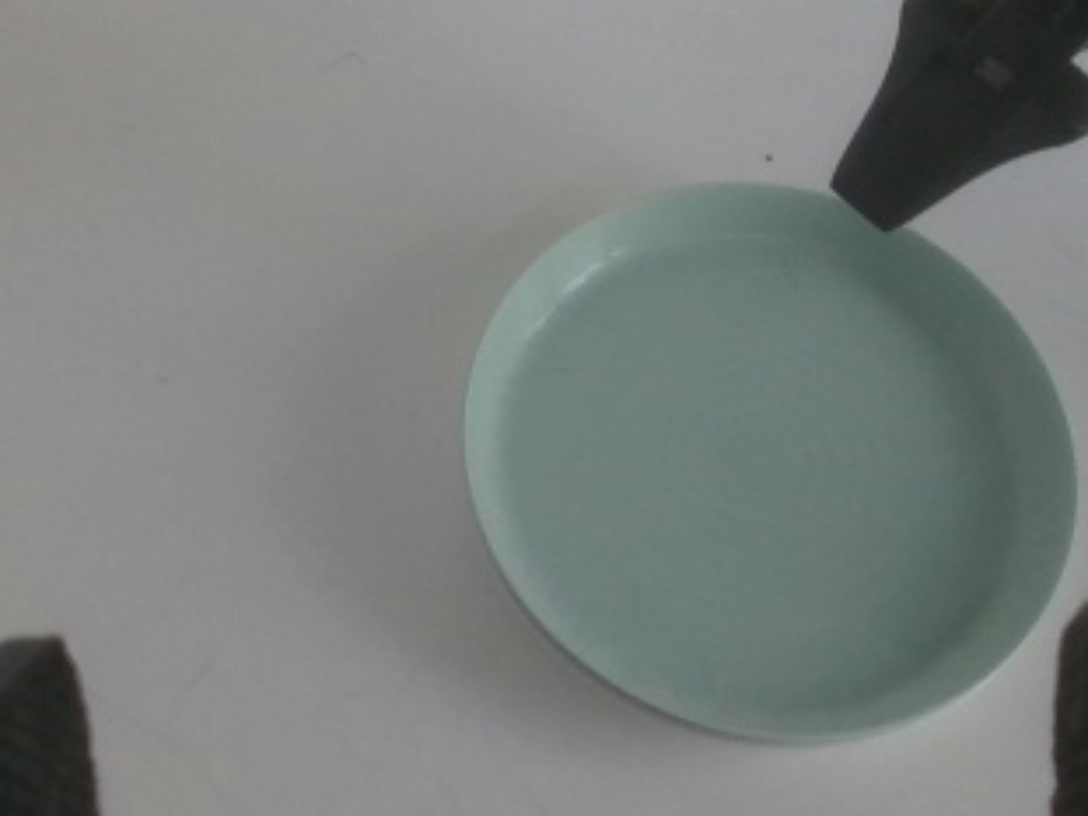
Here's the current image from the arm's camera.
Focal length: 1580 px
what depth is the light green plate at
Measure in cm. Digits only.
50.6

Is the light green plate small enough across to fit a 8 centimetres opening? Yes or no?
No

